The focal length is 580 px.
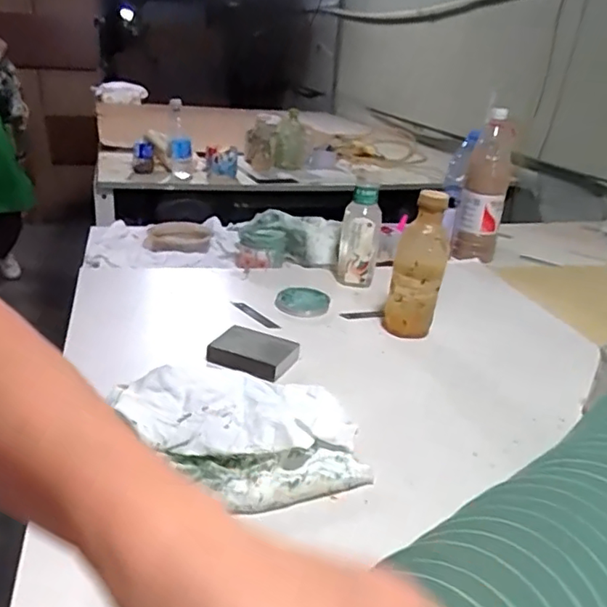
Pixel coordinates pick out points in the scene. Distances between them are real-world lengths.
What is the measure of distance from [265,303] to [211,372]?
0.28 m

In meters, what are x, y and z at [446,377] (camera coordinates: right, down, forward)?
(0.185, 0.095, 0.746)

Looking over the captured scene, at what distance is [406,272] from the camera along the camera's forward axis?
0.80m

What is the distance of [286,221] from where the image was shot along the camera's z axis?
1.07m

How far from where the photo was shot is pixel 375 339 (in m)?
0.82

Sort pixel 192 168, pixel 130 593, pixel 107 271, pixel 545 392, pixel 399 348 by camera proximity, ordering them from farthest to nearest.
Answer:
pixel 192 168, pixel 107 271, pixel 399 348, pixel 545 392, pixel 130 593

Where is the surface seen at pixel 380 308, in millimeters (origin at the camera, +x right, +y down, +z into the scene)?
(118, 7, 888)

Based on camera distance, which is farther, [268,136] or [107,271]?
[268,136]

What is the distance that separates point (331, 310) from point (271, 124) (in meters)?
1.17

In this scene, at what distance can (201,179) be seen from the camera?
5.536 ft

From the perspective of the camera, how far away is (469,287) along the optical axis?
1015 millimetres

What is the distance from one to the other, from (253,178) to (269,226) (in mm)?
686

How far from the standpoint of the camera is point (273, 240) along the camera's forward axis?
1081mm

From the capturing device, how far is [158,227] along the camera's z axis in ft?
3.88

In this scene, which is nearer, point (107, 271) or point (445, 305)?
point (445, 305)

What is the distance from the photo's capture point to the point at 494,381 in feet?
2.40

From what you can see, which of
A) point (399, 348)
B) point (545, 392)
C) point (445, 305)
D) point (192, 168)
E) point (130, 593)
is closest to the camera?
point (130, 593)

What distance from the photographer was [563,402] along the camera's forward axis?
69.3cm

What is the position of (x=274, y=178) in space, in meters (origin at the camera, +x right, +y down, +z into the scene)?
(-0.086, -0.372, 1.731)

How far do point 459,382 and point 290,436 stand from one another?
0.918 feet

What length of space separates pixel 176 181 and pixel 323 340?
41.14 inches

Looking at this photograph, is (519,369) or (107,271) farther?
(107,271)

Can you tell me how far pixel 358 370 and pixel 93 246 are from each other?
0.58 m
